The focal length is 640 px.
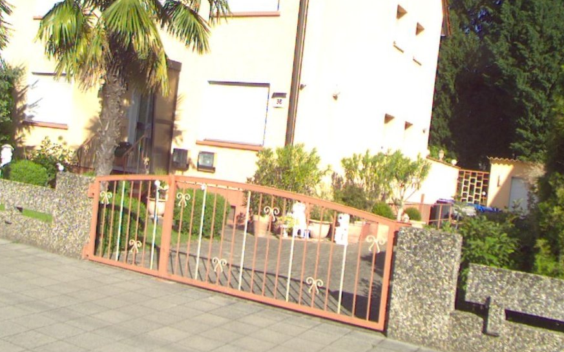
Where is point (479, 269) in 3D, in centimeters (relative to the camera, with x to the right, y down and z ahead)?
(159, 74, 536)

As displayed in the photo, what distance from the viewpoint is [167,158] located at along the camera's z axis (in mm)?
14203

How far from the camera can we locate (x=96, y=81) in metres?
8.68

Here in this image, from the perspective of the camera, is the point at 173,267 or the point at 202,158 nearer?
the point at 173,267

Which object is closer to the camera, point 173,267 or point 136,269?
point 136,269

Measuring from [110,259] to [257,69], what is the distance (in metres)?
6.83

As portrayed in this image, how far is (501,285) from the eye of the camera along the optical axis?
17.3ft

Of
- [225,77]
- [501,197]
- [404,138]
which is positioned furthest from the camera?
[501,197]

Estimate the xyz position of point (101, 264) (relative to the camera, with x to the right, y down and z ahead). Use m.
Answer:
(-2.10, 0.99, 7.22)

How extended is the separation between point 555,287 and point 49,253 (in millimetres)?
5430

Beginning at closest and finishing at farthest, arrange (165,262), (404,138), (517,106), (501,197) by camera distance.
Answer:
(165,262) < (404,138) < (501,197) < (517,106)

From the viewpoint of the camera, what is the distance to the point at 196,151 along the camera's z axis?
13819 millimetres

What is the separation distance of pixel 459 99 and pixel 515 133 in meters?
3.60

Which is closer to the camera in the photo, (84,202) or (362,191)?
(84,202)

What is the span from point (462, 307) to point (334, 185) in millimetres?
8251

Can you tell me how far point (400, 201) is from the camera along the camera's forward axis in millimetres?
15299

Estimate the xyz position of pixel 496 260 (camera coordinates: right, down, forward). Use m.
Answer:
(1.82, 0.71, 5.68)

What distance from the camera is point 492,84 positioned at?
35.7m

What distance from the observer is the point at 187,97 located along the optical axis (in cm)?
1397

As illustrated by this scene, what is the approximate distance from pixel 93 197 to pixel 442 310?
13.4 ft

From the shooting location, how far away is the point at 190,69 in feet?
45.9

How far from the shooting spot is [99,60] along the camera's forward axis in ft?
28.2

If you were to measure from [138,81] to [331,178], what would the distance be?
534 centimetres
